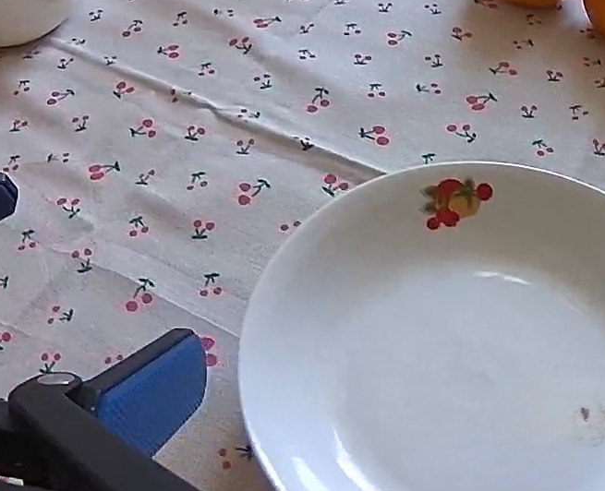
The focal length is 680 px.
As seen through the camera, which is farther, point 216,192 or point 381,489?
point 216,192

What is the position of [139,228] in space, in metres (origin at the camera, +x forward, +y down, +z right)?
(0.345, -0.008, -0.083)

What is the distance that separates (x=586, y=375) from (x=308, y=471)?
12.4cm

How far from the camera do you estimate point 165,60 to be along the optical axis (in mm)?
428

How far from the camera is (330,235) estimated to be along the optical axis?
29.1cm

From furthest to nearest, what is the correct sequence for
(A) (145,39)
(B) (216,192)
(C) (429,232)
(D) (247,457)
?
(A) (145,39), (B) (216,192), (C) (429,232), (D) (247,457)

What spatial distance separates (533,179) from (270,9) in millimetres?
245

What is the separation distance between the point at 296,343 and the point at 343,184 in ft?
0.358

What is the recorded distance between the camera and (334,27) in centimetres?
43.9

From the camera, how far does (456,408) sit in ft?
0.885

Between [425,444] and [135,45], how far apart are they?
0.319 meters

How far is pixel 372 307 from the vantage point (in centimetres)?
29.8

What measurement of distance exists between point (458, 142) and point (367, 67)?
8.1 centimetres

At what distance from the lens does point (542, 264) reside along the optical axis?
300mm

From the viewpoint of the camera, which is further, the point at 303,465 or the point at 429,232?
the point at 429,232

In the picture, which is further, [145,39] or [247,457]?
[145,39]

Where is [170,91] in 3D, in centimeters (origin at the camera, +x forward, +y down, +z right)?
(40.5, -9.1, -8.1)

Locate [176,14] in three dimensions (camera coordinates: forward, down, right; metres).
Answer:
(0.458, -0.158, -0.092)

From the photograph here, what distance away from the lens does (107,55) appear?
0.435 meters

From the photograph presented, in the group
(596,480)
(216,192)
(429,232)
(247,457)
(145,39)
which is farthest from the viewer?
(145,39)

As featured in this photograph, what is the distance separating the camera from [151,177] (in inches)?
14.29

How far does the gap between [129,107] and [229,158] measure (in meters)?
0.079

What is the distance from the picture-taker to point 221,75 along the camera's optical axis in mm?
415
